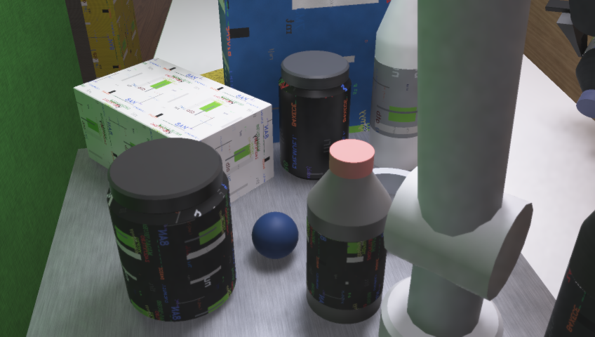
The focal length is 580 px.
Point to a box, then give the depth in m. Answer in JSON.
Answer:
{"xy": [178, 112], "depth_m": 0.545}

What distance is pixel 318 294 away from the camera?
0.43 meters

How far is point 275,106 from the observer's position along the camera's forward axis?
0.64m

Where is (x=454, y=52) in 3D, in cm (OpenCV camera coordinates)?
(6.8, -5.0, 25.4)

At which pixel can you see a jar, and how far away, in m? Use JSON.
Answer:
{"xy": [172, 227], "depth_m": 0.387}

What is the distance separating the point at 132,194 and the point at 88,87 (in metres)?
0.26

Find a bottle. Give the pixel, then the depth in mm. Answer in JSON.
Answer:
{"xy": [346, 236], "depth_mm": 394}

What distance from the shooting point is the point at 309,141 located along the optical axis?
0.57 m

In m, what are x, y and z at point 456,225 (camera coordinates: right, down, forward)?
(0.089, 0.032, 0.327)

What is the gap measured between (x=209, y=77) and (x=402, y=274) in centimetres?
38.2

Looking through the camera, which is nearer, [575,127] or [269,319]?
[269,319]

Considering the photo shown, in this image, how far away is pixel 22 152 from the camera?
1.13 metres

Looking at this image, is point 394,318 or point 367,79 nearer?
point 394,318

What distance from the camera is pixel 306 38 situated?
606 millimetres

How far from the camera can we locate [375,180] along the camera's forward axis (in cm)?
40.0

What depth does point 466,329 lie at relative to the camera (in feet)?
1.25

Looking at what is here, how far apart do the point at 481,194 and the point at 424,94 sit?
0.220 feet

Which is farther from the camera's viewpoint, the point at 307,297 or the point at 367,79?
the point at 367,79

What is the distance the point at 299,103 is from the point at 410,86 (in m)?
0.11

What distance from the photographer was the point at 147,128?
52.6 centimetres
